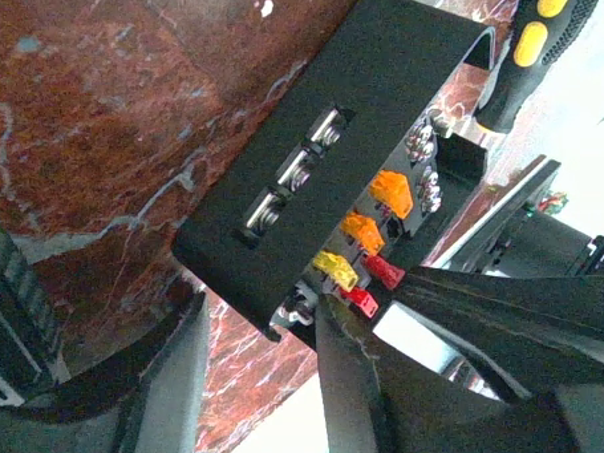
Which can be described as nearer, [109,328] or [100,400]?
[100,400]

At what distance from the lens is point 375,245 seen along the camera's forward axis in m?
0.14

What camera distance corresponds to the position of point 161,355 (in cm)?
9.4

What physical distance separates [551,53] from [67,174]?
0.21 m

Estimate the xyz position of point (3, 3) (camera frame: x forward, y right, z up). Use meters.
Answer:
(0.068, -0.041, 0.030)

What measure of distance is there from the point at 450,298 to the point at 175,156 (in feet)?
0.29

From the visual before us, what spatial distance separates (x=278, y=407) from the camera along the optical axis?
26.1 centimetres

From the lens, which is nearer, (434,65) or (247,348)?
(434,65)

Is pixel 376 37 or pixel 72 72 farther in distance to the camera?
pixel 376 37

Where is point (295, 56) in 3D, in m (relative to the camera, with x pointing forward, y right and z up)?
(0.125, -0.002, 0.041)

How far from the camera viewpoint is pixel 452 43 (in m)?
0.12

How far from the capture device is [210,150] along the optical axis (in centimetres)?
11.8

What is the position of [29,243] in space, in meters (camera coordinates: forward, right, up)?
(0.092, -0.050, -0.003)

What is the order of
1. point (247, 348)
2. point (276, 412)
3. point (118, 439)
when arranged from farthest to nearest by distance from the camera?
point (276, 412) → point (247, 348) → point (118, 439)

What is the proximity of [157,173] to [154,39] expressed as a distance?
0.03 meters

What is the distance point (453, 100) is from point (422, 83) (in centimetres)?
11.5

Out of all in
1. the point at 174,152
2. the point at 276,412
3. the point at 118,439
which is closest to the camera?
the point at 118,439

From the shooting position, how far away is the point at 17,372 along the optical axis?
0.08 meters

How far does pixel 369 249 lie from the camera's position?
136mm

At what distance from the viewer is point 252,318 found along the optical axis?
0.364 feet

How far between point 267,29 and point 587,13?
165 millimetres

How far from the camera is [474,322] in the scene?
0.14 m

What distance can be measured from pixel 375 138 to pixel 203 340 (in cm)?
7.0
